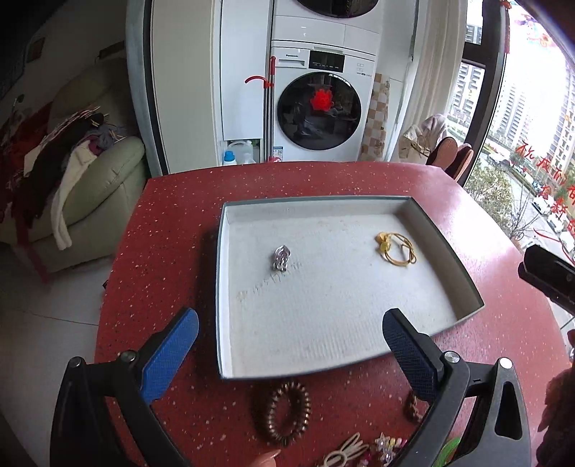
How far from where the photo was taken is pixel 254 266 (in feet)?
0.812

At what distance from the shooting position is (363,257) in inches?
10.46

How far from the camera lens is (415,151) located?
938 millimetres

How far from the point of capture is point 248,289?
8.97 inches

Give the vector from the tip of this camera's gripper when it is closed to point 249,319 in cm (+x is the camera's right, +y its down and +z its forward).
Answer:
(-3.9, 3.7, 7.4)

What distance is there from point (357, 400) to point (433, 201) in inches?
15.83

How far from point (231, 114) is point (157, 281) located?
115.4cm

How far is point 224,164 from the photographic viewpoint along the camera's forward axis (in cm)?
112.4

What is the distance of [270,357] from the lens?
0.181 metres

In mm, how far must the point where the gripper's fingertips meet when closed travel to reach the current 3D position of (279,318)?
85

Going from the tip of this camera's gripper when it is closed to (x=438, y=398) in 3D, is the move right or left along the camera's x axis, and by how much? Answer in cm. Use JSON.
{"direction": "right", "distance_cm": 4.6}

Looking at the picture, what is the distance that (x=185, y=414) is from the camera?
0.449ft

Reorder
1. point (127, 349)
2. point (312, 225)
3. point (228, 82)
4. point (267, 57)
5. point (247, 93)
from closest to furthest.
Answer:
point (127, 349) → point (312, 225) → point (267, 57) → point (228, 82) → point (247, 93)

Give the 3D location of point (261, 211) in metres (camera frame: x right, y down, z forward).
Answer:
(-0.038, -0.045, 0.291)

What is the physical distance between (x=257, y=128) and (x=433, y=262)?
47.15 inches

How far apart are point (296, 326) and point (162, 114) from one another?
3.258 ft

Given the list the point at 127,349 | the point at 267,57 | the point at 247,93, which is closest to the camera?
the point at 127,349

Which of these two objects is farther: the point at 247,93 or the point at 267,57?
the point at 247,93

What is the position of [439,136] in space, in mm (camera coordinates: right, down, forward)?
(731, -535, 805)

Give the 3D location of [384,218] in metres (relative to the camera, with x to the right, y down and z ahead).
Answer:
(0.149, -0.043, 0.326)

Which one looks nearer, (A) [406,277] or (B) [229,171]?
(A) [406,277]

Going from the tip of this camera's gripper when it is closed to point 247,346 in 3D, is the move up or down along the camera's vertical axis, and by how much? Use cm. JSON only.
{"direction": "down", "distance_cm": 5.8}

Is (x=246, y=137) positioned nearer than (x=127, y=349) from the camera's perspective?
No

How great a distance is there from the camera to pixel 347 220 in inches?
12.35

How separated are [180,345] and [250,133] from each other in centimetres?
131.0

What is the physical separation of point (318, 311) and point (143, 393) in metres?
0.183

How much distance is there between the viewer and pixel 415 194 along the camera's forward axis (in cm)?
39.6
